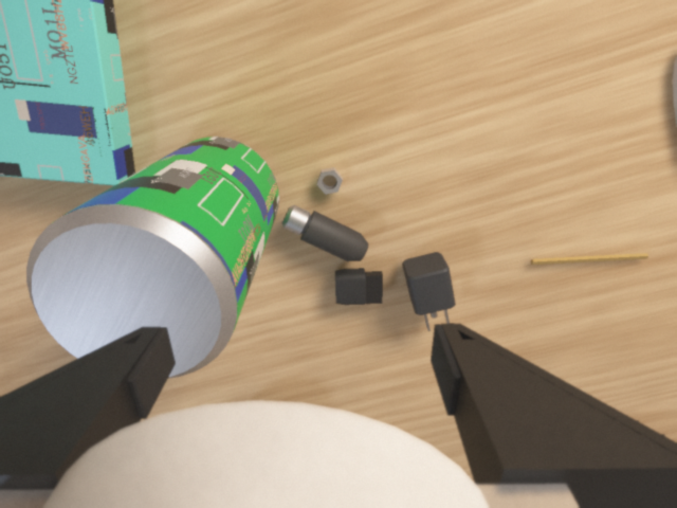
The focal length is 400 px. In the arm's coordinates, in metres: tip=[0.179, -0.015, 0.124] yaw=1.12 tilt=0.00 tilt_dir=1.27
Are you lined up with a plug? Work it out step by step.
Plug: at (326, 234)
Spot straight below the gripper: (319, 189)
Offset right in the picture ≈ 0.004 m
Offset up in the picture ≈ -0.020 m
Picture right, in the arm's axes = (cos(yaw), sin(yaw)) = (cos(1.12), sin(1.12)) = (0.436, 0.900)
Picture up, in the arm's axes = (-sin(yaw), cos(yaw)) = (-0.900, 0.436)
Move = offset right · picture right + offset up · picture up = 0.004 · (0.436, 0.900) + (-0.020) · (-0.900, 0.436) = (0.020, -0.005) m
New position = tip + move = (0.179, -0.015) + (0.020, -0.005) = (0.199, -0.020) m
Length of the move = √(0.020² + (-0.005)²) = 0.021 m
Lined up (within 0.02 m)? 0.021 ≥ 0.02, so no
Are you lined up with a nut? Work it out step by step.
Nut: at (334, 186)
Spot straight below the gripper: (319, 189)
Offset right in the picture ≈ 0.009 m
Offset up in the picture ≈ 0.003 m
Picture right, in the arm's axes = (cos(yaw), sin(yaw)) = (cos(1.12), sin(1.12)) = (0.436, 0.900)
Picture up, in the arm's axes = (-sin(yaw), cos(yaw)) = (-0.900, 0.436)
Move = offset right · picture right + offset up · picture up = 0.009 · (0.436, 0.900) + 0.003 · (-0.900, 0.436) = (0.001, 0.009) m
New position = tip + move = (0.179, -0.015) + (0.001, 0.009) = (0.180, -0.006) m
Length of the move = √(0.001² + 0.009²) = 0.009 m
Lined up (within 0.02 m)? 0.009 < 0.02, so yes
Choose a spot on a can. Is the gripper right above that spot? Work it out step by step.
Can: at (159, 253)
Spot straight below the gripper: (319, 189)
Offset right in the picture ≈ -0.042 m
Offset up in the picture ≈ 0.018 m (measured in the arm's xy plane; from this camera angle, the point appears below the landing spot)
Picture right, in the arm's axes = (cos(yaw), sin(yaw)) = (cos(1.12), sin(1.12)) = (0.436, 0.900)
Picture up, in the arm's axes = (-sin(yaw), cos(yaw)) = (-0.900, 0.436)
Move = offset right · picture right + offset up · picture up = -0.042 · (0.436, 0.900) + 0.018 · (-0.900, 0.436) = (-0.035, -0.030) m
New position = tip + move = (0.179, -0.015) + (-0.035, -0.030) = (0.144, -0.045) m
Length of the move = √((-0.035)² + (-0.030)²) = 0.046 m
Lined up (within 0.02 m)? 0.046 ≥ 0.02, so no
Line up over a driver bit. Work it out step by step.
Driver bit: at (589, 258)
Spot straight below the gripper: (319, 189)
Offset right in the picture ≈ 0.169 m
Offset up in the picture ≈ -0.046 m
Picture right, in the arm's axes = (cos(yaw), sin(yaw)) = (cos(1.12), sin(1.12)) = (0.436, 0.900)
Picture up, in the arm's axes = (-sin(yaw), cos(yaw)) = (-0.900, 0.436)
Move = offset right · picture right + offset up · picture up = 0.169 · (0.436, 0.900) + (-0.046) · (-0.900, 0.436) = (0.115, 0.132) m
New position = tip + move = (0.179, -0.015) + (0.115, 0.132) = (0.294, 0.117) m
Length of the move = √(0.115² + 0.132²) = 0.175 m
Lined up already (within 0.02 m)? 0.175 ≥ 0.02, so no
